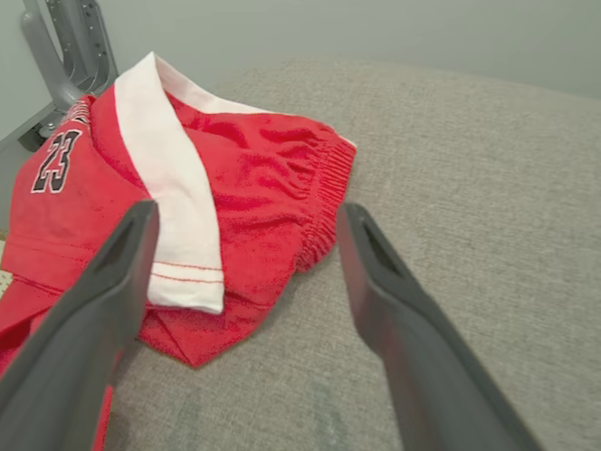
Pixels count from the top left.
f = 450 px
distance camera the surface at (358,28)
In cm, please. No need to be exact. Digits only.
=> 63
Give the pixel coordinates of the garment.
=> (242,187)
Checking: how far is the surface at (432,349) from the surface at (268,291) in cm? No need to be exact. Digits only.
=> 11
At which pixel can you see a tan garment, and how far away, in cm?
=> No tan garment in this image.
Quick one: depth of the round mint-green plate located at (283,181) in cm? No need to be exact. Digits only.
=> Not in frame.
